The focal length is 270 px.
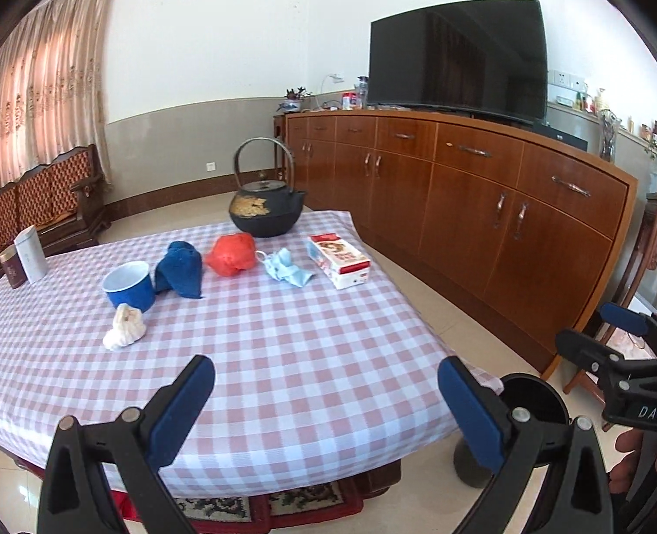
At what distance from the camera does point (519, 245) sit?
2.409 feet

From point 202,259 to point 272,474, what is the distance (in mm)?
368

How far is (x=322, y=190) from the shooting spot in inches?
71.46

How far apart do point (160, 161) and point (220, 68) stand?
1071 millimetres

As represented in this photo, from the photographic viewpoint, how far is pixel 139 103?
65.00 inches

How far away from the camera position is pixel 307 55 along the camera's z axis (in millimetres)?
2170

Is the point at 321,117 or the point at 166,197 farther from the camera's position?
the point at 166,197

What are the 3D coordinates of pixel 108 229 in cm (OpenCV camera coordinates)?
(-201.6, -38.4, 181.8)

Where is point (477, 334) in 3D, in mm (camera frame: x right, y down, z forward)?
(588, 258, 910)

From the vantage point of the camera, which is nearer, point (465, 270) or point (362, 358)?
point (362, 358)

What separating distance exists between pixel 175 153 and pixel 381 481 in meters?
2.76

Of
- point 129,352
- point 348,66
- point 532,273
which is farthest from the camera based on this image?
point 348,66

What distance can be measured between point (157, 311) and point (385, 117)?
123.2 cm

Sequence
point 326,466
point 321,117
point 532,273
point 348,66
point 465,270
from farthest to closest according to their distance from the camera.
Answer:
point 348,66
point 321,117
point 465,270
point 532,273
point 326,466

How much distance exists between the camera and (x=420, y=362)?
252mm

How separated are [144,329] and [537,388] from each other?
0.77 m

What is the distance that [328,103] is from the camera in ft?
6.37

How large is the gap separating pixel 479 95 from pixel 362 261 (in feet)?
3.79

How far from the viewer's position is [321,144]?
1.67 m

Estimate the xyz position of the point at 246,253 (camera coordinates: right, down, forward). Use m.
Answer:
(-0.117, -0.019, 0.367)

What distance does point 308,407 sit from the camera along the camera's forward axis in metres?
0.21

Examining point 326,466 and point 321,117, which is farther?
point 321,117

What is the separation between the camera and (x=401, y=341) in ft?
0.91
